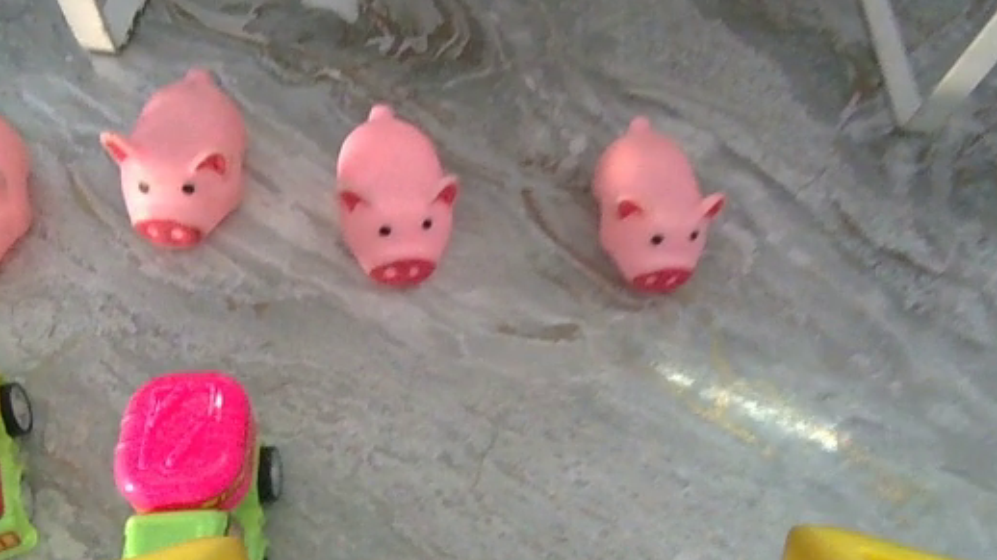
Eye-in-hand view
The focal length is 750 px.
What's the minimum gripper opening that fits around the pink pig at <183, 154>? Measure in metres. 0.040 metres
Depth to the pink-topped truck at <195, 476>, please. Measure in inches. 5.8 inches
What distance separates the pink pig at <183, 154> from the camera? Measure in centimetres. 19.6 centimetres
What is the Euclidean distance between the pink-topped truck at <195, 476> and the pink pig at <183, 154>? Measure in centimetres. 9.0 centimetres
